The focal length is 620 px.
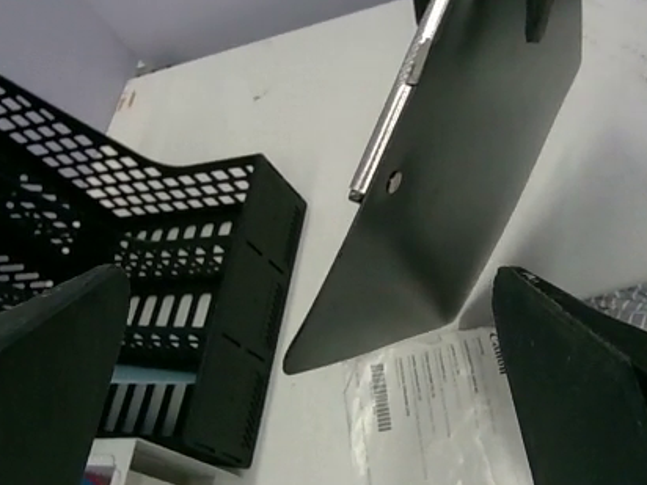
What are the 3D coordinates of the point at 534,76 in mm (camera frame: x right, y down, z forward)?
(98, -77, 280)

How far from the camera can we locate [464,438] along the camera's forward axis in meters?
0.42

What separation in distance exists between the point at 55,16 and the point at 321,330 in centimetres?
75.1

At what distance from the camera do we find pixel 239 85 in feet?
2.49

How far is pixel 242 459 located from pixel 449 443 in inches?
6.45

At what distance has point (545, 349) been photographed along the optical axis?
11.7cm

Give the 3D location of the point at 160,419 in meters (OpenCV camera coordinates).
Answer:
(-0.129, 0.140, 0.494)

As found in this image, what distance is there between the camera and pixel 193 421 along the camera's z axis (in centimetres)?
43.9

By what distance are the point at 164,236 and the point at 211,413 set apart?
0.27 metres

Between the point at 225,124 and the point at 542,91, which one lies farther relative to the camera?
the point at 225,124

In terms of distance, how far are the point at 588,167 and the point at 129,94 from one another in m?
0.64

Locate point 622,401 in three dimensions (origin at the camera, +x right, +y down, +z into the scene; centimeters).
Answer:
(4.2, 2.2, 8.6)

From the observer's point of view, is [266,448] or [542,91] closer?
[542,91]

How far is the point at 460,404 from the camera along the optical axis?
1.428ft

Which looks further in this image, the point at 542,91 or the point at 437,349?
the point at 437,349

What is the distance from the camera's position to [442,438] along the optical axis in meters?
0.43

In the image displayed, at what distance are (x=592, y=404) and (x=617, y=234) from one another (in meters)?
0.40

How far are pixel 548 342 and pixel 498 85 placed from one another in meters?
0.15

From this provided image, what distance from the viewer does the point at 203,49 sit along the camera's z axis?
34.58 inches

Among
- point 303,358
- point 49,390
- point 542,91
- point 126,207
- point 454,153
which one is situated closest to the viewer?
point 49,390

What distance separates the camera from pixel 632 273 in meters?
0.43

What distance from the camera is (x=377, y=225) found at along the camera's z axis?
204mm

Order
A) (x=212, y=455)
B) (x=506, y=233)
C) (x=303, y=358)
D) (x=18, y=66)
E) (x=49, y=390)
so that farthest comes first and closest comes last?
(x=18, y=66), (x=506, y=233), (x=212, y=455), (x=303, y=358), (x=49, y=390)
